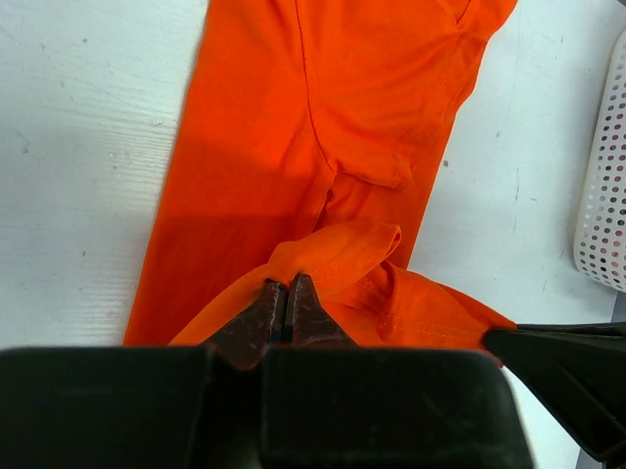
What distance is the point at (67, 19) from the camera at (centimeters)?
20.3cm
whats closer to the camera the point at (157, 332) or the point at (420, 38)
the point at (157, 332)
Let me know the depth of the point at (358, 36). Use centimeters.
28.0cm
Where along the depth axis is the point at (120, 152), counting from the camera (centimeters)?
22.5cm
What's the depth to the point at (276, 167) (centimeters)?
26.6cm
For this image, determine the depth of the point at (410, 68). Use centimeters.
30.3cm
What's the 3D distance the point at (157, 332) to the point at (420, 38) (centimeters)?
28.9cm
